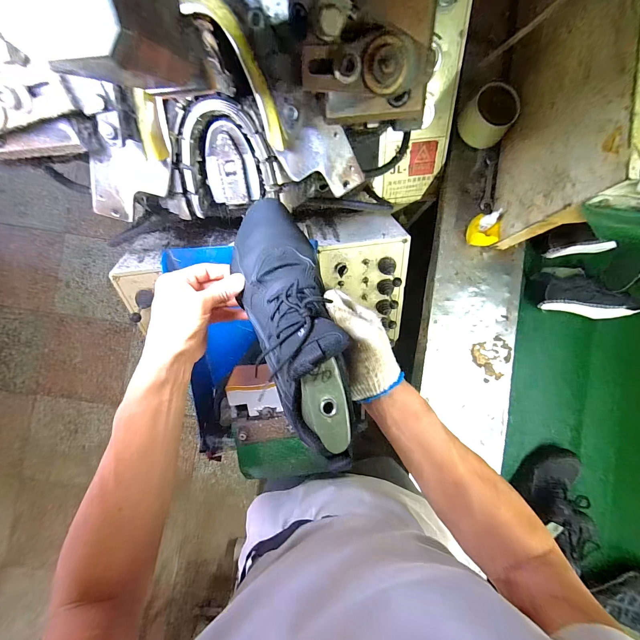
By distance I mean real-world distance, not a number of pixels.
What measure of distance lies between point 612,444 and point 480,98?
38.99 inches

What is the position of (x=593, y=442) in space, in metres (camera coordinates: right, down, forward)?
(0.751, 0.336, 0.816)

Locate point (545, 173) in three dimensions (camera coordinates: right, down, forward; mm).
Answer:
(456, -297, 602)

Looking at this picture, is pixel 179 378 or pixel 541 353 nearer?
pixel 179 378

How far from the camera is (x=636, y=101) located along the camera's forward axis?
0.446 meters

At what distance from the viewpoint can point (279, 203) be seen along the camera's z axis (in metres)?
0.355

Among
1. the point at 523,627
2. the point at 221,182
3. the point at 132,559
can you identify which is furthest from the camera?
the point at 221,182

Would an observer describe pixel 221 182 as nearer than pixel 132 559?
No

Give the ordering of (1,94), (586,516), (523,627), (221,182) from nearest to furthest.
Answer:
(523,627) → (1,94) → (221,182) → (586,516)

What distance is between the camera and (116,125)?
0.280 meters

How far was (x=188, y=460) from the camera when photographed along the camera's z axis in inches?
55.45

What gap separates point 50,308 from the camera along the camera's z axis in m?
1.411

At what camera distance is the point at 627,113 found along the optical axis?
0.453 meters

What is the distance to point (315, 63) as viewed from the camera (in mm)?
261

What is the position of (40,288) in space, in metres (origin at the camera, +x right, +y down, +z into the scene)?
(-1.328, -0.148, 1.416)

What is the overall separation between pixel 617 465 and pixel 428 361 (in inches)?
25.88

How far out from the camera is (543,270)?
0.822 meters

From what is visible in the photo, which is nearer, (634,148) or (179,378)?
(179,378)

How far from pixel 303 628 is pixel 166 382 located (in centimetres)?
24.1

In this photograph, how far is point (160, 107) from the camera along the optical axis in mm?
327

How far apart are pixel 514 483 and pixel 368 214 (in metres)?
0.818

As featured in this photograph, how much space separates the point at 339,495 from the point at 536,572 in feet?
0.812

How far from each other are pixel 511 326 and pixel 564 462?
0.361m
